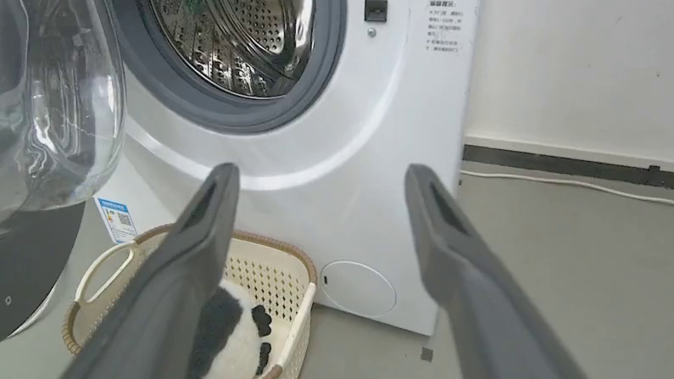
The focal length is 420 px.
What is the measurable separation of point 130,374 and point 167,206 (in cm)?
64.8

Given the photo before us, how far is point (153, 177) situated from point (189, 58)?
0.195 metres

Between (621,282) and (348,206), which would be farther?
(621,282)

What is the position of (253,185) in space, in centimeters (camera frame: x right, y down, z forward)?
(-11.7, -0.7, 57.1)

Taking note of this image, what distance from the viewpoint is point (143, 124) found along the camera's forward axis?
0.596 meters

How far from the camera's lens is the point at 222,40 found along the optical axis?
73.5 cm

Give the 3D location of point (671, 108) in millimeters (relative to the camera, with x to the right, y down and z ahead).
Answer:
(659, -161, 829)

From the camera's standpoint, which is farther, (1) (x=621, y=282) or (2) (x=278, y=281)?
(1) (x=621, y=282)

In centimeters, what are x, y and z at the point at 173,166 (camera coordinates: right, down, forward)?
(-24.4, -3.4, 60.3)

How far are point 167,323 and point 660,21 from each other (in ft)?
3.202

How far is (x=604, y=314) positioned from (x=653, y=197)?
372 millimetres

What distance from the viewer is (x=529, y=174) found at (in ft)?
3.209

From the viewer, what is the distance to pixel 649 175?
0.912 meters

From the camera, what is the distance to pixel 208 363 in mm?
517

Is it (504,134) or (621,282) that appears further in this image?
(504,134)

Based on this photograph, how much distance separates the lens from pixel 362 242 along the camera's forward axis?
0.559 metres

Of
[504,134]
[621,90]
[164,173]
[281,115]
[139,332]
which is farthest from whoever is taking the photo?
[504,134]

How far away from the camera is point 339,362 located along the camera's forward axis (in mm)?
632

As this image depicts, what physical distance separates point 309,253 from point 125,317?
54.2 centimetres

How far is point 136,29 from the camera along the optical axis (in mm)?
533

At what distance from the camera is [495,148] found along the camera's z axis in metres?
0.991

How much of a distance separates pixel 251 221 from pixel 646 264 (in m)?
0.691

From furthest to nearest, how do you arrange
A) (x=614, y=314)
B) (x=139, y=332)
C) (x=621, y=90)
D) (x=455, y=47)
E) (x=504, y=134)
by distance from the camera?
(x=504, y=134), (x=621, y=90), (x=614, y=314), (x=455, y=47), (x=139, y=332)
